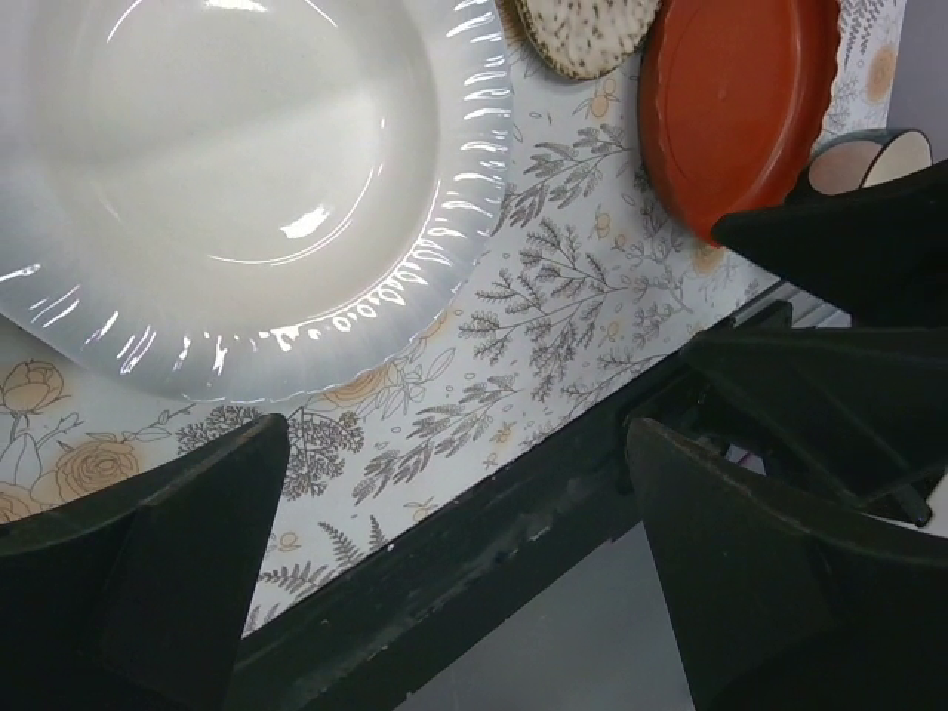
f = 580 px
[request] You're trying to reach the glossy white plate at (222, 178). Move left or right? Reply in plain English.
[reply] For the glossy white plate at (222, 178), it's left.
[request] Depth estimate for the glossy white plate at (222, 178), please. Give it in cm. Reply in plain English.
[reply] Roughly 19.8 cm from the viewpoint.
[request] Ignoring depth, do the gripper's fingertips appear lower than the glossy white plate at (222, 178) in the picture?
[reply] Yes.
